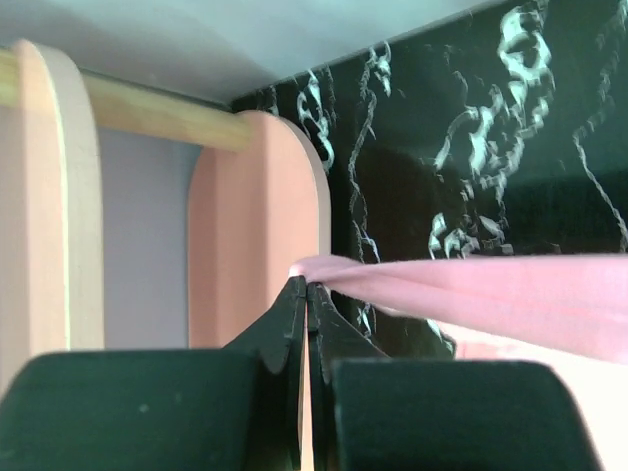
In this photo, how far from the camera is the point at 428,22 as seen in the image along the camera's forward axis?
254 millimetres

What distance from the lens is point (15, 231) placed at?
199 millimetres

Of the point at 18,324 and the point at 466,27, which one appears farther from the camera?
the point at 466,27

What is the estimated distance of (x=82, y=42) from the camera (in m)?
0.254

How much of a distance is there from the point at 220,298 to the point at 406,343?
0.588 feet

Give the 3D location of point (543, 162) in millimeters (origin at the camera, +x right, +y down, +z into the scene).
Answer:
(126, -40, 213)

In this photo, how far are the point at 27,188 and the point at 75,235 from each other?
0.156 ft

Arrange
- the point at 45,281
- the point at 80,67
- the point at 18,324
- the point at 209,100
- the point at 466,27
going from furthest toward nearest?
the point at 209,100 > the point at 80,67 > the point at 466,27 > the point at 18,324 > the point at 45,281

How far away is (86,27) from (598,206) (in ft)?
1.016

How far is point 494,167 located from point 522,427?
22.7 centimetres

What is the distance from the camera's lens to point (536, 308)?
0.160 m

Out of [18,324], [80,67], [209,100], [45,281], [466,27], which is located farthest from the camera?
[209,100]

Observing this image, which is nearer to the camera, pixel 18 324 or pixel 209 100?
pixel 18 324

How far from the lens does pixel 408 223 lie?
26.8 centimetres

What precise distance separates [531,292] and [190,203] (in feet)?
1.062

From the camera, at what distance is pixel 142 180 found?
36.9 cm

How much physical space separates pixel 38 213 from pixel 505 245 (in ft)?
0.812

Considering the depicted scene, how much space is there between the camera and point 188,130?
292 millimetres

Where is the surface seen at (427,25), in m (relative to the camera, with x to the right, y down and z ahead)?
(0.075, -0.138, 0.256)

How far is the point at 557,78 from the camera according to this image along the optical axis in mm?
208

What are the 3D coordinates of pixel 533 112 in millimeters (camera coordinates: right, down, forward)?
(122, -68, 216)

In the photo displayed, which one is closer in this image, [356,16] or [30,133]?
[30,133]

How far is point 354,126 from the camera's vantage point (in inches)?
11.65
